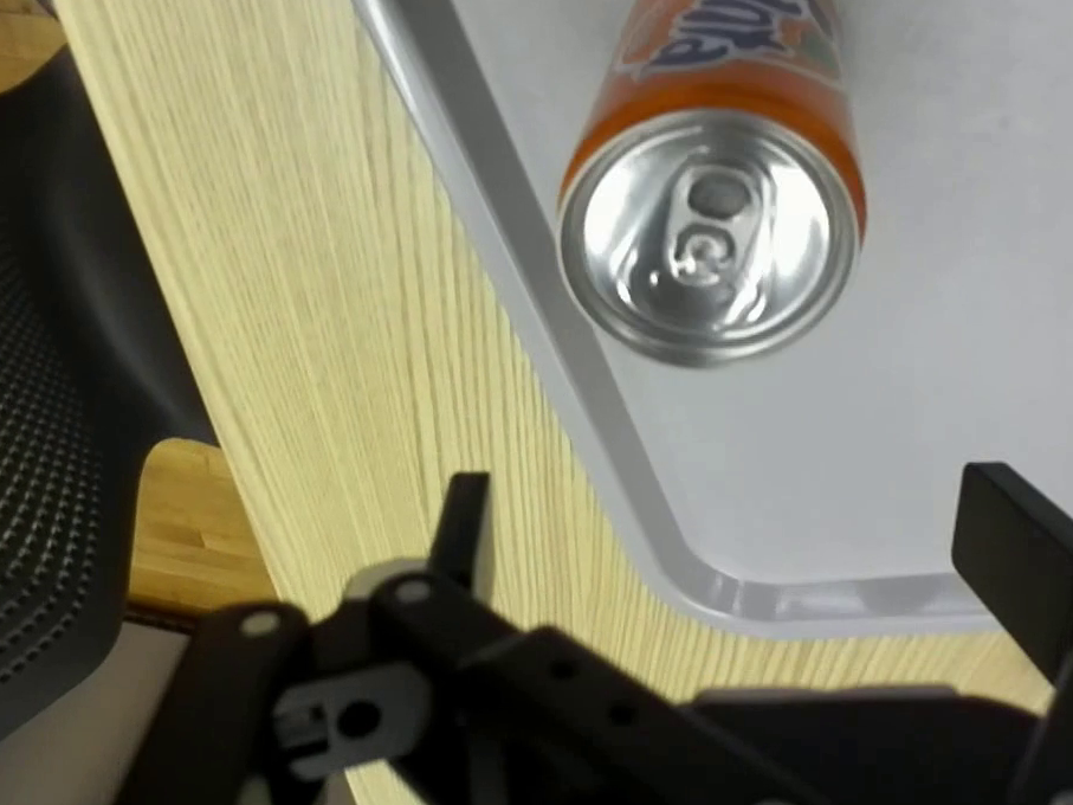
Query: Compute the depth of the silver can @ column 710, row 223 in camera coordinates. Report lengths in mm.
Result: Its depth is about 153 mm.
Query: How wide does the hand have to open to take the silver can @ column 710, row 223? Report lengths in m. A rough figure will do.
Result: It's about 0.05 m across.
